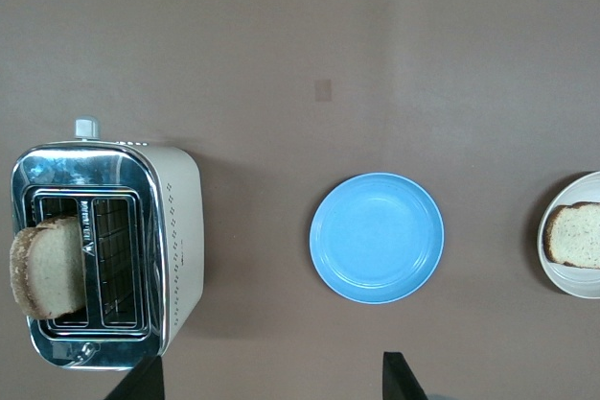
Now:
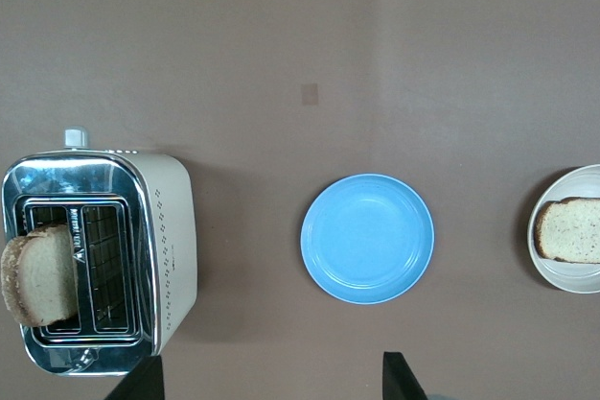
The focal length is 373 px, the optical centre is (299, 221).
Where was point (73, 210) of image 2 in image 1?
[83, 202]
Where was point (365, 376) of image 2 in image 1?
[369, 375]
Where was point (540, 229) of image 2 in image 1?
[550, 233]
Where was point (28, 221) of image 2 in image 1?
[37, 212]
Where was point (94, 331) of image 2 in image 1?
[102, 325]
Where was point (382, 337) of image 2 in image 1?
[387, 336]
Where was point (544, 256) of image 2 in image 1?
[553, 260]
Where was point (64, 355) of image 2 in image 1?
[67, 346]
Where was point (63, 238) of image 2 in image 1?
[72, 230]
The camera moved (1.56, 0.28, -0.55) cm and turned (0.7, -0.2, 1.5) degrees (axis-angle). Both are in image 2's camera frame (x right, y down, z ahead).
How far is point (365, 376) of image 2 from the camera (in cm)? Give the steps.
In image 1: (369, 375)
Lens distortion: small
Without the rotation = (369, 375) rotated by (-0.7, 0.2, -1.5) degrees = (375, 379)
Disparity in x = 375 - 365 = 10 px
Pixels from centre = 375 - 299 = 76 px
Depth = (focal length · move right - pixels from centre · move ahead) / disparity = (373 · 1.56 - 76 · (-0.55)) / 10 = (581.88 - (-41.8)) / 10 = 623.68 / 10 = 62.4 cm
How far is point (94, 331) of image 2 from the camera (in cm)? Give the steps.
In image 1: (102, 325)
Lens distortion: small
Without the rotation = (102, 325) rotated by (-0.7, 0.2, -1.5) degrees = (106, 335)
Disparity in x = 106 - 94 = 12 px
Pixels from centre = 106 - 299 = -193 px
Depth = (focal length · move right - pixels from centre · move ahead) / disparity = (373 · 1.56 - (-193) · (-0.55)) / 12 = (581.88 - 106.15) / 12 = 475.73 / 12 = 39.6 cm
